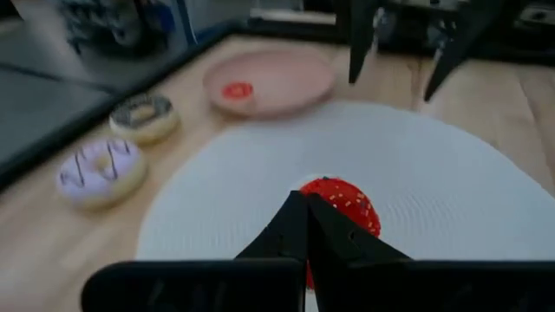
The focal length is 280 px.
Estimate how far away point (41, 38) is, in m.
3.24
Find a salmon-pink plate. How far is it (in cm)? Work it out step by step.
Position in the image: (264, 83)
Edges: (206, 89), (334, 77)
Size in the image = sqrt((334 - 206)**2 + (89 - 77)**2) = 129 px
Actual size ~ 19.3 cm
Distance from the camera = focal length * actual size / size in the image = 280 * 19.3 / 129 = 41.9 cm
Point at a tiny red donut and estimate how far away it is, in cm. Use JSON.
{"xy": [340, 193], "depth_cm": 12.0}
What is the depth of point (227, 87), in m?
0.40
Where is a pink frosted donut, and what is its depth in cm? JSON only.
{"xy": [101, 173], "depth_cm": 26.8}
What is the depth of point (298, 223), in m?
0.08
